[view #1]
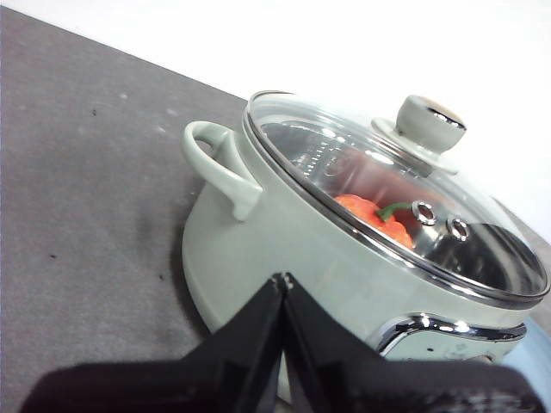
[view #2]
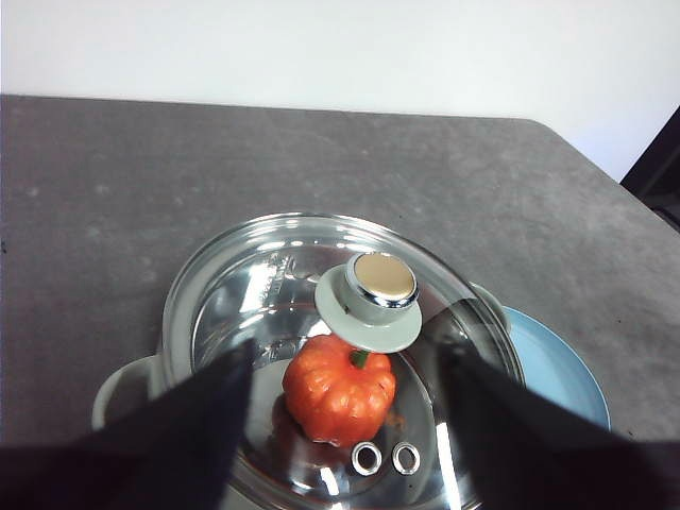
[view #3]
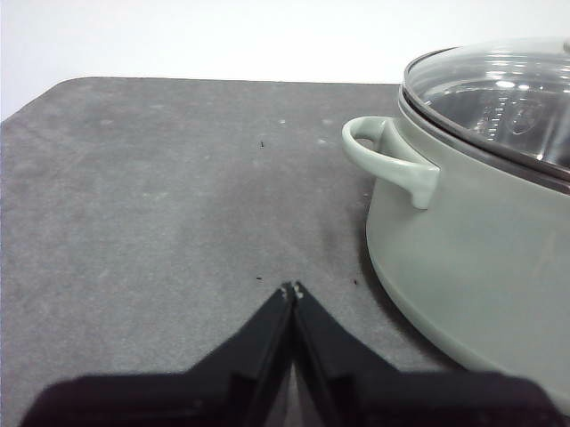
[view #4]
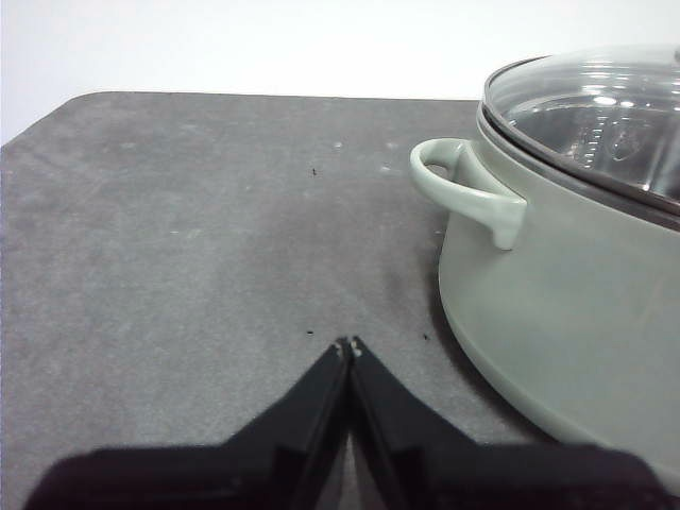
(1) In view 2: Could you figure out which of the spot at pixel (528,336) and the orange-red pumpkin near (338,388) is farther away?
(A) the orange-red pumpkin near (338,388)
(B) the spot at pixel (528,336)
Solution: (B)
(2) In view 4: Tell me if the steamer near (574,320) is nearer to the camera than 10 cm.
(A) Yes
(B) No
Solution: (B)
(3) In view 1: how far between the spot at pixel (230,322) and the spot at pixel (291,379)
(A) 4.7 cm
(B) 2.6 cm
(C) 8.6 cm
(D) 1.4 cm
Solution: (B)
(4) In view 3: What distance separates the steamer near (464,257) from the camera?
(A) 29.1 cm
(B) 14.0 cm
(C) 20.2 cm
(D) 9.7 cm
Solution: (C)
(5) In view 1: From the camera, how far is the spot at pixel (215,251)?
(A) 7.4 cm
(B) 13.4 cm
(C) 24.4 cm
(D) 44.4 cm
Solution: (C)
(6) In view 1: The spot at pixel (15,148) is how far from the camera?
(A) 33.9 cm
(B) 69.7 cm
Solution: (A)
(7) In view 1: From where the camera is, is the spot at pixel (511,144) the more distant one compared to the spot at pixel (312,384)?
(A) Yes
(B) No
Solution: (A)
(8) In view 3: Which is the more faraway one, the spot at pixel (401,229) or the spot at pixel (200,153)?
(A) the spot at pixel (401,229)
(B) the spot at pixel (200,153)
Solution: (B)
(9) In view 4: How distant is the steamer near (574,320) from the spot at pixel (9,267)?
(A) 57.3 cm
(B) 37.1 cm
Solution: (B)
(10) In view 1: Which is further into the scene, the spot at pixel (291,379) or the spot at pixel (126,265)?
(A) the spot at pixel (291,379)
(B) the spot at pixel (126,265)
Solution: (B)
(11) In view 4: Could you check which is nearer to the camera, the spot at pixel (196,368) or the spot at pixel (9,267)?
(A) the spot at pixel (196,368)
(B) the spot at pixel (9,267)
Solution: (A)
